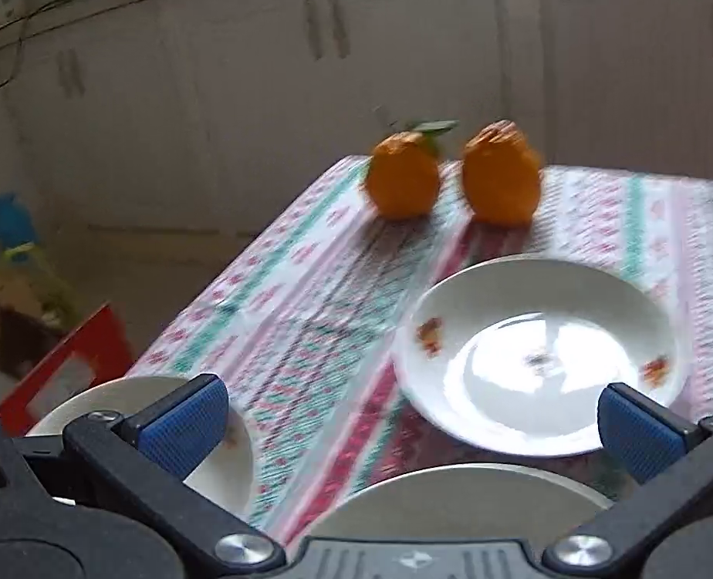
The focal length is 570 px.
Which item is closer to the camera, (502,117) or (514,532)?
(514,532)

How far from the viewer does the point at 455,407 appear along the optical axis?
0.345m

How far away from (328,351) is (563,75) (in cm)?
87.5

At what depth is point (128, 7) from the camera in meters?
1.264

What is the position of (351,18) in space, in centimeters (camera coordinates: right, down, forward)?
(-2.0, -56.6, 111.0)

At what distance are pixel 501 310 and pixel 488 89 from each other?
2.722ft

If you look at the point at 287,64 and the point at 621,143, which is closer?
the point at 621,143

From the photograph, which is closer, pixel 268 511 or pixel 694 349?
pixel 268 511

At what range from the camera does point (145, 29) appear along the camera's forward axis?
4.237 feet

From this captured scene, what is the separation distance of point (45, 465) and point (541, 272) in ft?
1.236

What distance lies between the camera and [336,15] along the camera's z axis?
1.117 metres

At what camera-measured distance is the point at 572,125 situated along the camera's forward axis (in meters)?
1.081

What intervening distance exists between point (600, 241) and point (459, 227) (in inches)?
5.24

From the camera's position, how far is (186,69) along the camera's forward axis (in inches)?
52.17

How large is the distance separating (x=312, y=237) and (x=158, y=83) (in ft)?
3.482

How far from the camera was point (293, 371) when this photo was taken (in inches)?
16.03

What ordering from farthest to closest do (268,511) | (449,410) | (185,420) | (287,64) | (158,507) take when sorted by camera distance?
(287,64) > (449,410) > (268,511) > (185,420) > (158,507)

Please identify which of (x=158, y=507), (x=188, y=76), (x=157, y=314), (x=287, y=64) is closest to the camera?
(x=158, y=507)

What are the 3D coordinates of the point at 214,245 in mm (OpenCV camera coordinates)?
(-415, -124, 1637)

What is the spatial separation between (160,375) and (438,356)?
0.616ft

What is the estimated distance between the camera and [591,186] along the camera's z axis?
55.7cm

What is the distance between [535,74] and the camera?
1.047 m

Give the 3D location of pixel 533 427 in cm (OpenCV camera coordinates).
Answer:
(10.4, 8.4, 32.5)
